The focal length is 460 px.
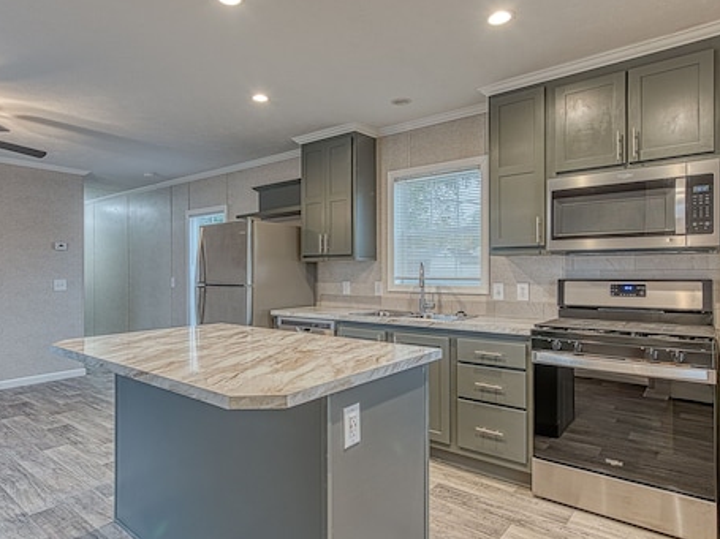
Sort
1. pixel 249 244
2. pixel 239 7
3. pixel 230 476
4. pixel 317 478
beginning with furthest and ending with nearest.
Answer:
pixel 249 244 → pixel 239 7 → pixel 230 476 → pixel 317 478

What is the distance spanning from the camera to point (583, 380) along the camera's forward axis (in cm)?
241

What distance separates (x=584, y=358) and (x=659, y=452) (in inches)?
21.9

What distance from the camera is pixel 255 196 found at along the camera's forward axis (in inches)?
213

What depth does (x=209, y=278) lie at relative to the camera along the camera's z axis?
4544 mm

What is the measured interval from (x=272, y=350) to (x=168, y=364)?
1.38ft

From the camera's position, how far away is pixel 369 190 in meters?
4.13

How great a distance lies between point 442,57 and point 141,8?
1.62 metres

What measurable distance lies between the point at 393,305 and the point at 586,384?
6.43 feet

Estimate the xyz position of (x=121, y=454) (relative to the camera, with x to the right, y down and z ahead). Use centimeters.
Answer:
(-122, 95, 237)

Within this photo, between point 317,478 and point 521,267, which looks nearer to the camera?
point 317,478

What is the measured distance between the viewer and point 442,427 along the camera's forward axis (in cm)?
307

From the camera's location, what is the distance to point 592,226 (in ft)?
8.62

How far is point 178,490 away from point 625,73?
10.4 feet

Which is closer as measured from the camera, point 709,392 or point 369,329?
point 709,392

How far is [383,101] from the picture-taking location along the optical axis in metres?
3.47

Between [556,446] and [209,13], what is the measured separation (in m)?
2.92

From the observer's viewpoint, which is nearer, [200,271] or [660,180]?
[660,180]

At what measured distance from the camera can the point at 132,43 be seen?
103 inches

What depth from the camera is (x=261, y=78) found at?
10.1ft

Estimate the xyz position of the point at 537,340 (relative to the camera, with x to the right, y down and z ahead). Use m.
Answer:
(1.01, 0.41, 2.59)

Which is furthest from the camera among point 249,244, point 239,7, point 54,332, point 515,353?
point 54,332

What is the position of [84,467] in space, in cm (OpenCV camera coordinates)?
(-185, 133, 313)
